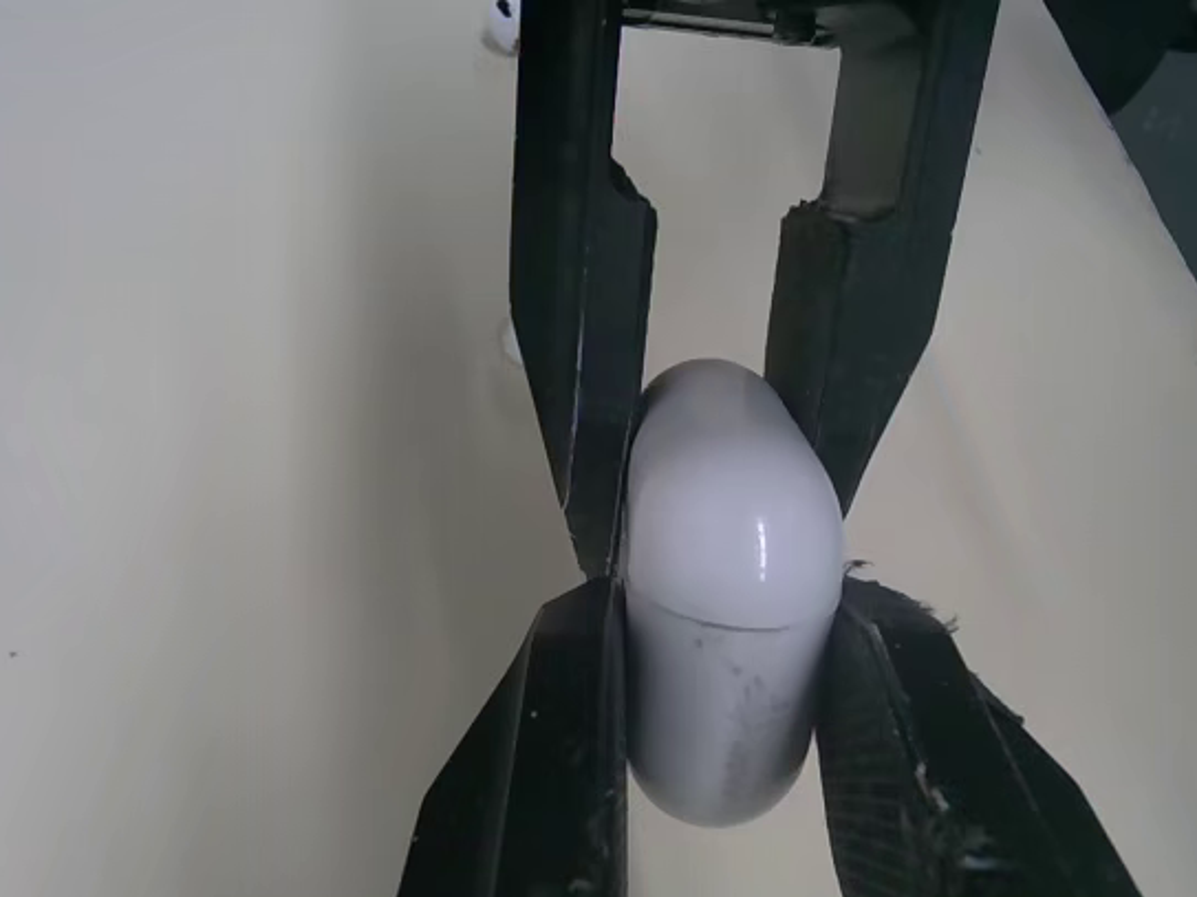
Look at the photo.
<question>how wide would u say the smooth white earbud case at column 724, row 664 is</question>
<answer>1.9cm</answer>
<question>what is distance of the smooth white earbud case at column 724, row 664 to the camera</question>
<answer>7.5cm</answer>
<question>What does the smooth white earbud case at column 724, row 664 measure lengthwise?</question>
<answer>4.7cm</answer>
